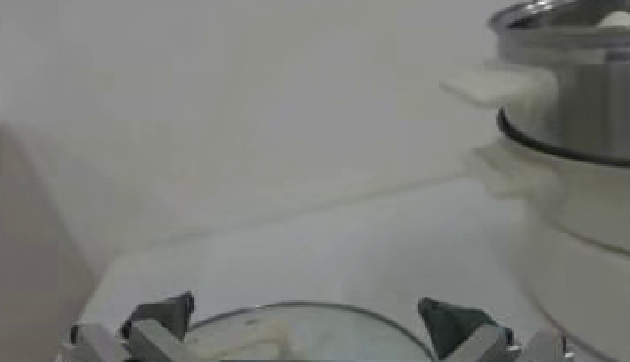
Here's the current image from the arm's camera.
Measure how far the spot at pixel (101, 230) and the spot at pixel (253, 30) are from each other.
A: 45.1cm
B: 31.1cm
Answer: B: 31.1cm
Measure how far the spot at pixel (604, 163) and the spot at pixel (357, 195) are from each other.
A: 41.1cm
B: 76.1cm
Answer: A: 41.1cm
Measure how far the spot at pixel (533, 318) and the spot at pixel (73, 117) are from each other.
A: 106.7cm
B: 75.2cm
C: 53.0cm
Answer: C: 53.0cm
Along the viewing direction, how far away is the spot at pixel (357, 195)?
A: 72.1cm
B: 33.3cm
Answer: A: 72.1cm
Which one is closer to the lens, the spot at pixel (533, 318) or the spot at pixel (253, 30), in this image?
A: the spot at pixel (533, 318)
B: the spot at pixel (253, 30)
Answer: A: the spot at pixel (533, 318)
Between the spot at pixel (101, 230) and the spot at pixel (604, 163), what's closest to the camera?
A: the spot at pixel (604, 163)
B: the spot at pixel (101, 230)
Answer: A: the spot at pixel (604, 163)
